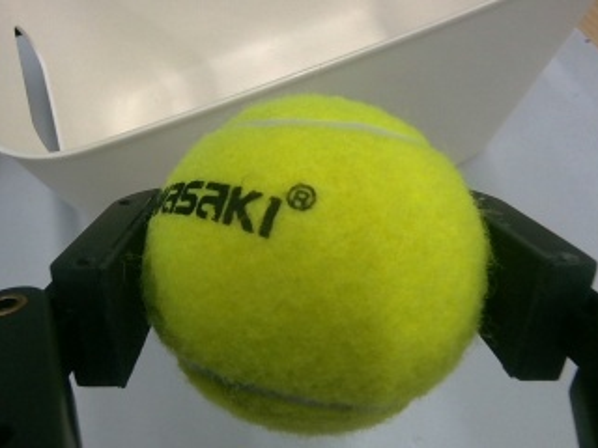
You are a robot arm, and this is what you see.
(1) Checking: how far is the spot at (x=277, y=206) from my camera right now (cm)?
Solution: Maybe 6.9 cm.
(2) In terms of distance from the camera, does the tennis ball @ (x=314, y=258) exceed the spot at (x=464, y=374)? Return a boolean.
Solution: false
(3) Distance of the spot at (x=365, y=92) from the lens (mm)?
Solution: I'd say 149 mm.
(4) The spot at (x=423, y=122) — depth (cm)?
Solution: Its depth is about 19.4 cm.
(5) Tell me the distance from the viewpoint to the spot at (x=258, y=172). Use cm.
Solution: Approximately 7.1 cm.
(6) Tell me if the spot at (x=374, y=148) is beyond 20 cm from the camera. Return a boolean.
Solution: false
